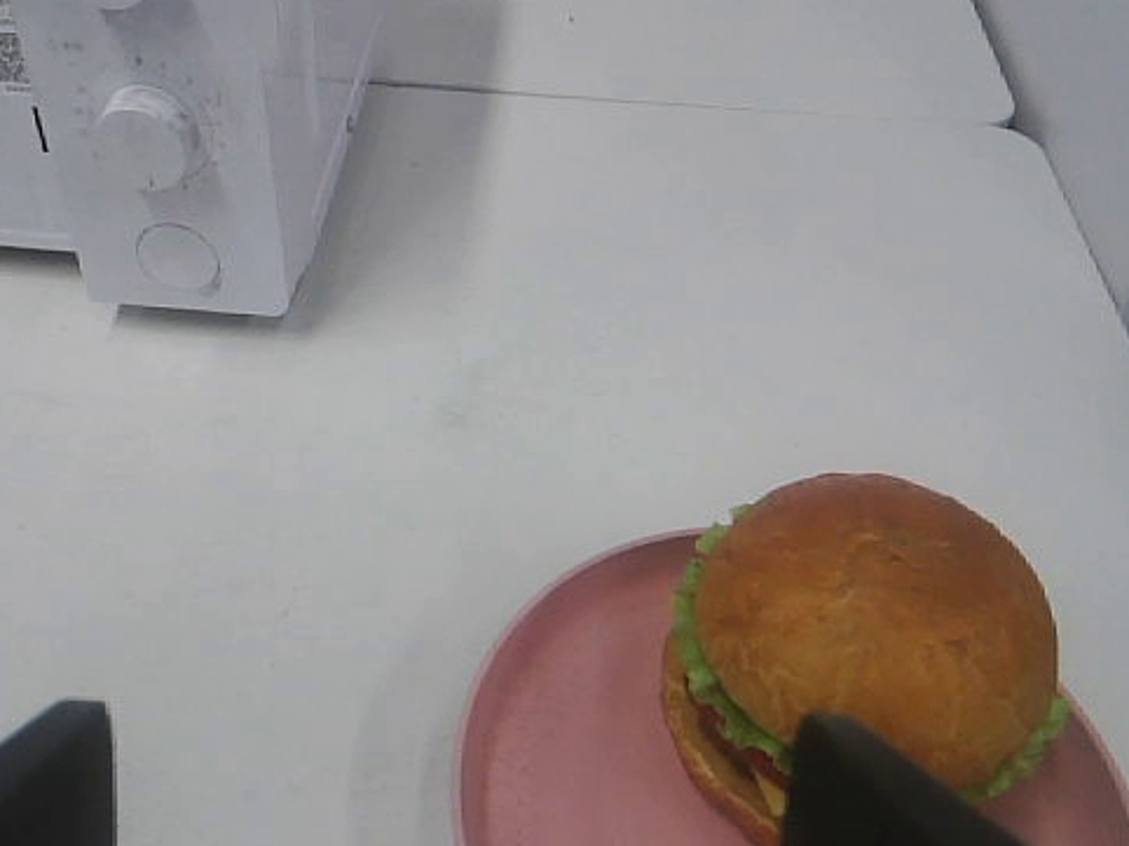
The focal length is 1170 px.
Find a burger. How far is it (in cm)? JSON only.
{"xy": [865, 657], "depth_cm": 31.6}
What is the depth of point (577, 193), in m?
0.631
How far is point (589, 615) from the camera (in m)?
0.424
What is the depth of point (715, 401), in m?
0.521
